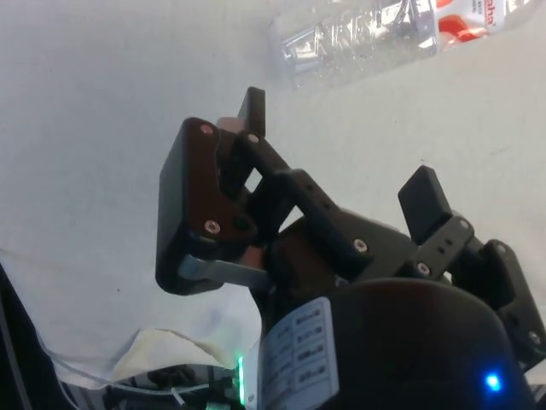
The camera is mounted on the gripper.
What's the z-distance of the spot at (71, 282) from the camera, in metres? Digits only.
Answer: 0.619
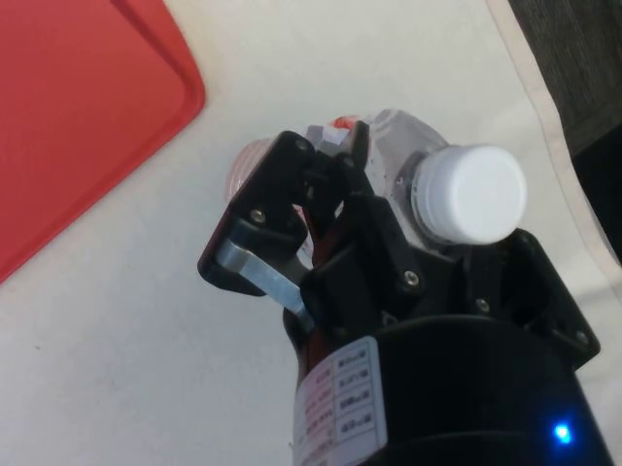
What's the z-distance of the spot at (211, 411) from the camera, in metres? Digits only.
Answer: 0.654
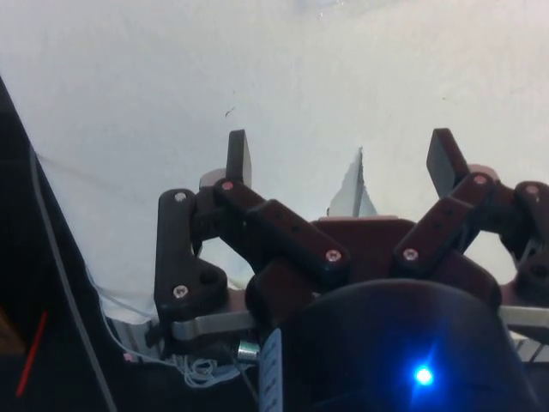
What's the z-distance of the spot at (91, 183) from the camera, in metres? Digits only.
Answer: 0.638
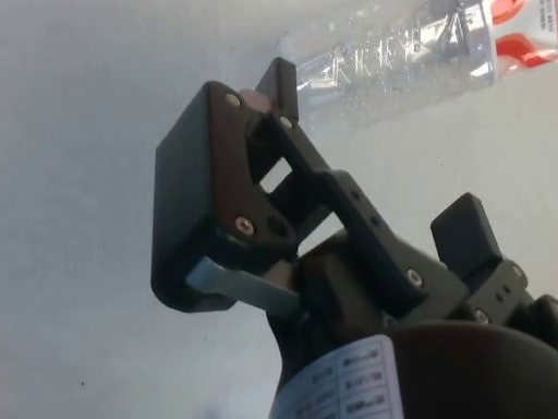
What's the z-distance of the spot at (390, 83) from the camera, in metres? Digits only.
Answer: 0.424
